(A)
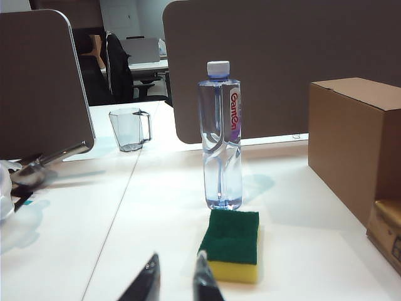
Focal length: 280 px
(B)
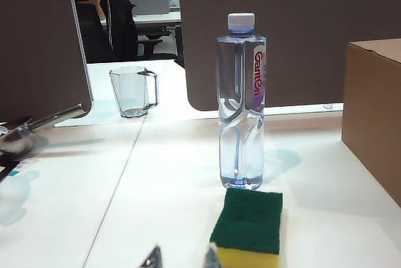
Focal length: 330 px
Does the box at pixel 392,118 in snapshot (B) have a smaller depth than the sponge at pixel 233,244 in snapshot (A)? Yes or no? No
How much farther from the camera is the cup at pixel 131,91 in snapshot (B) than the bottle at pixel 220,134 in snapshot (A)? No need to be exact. 32 cm
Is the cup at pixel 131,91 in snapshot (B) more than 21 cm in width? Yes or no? No
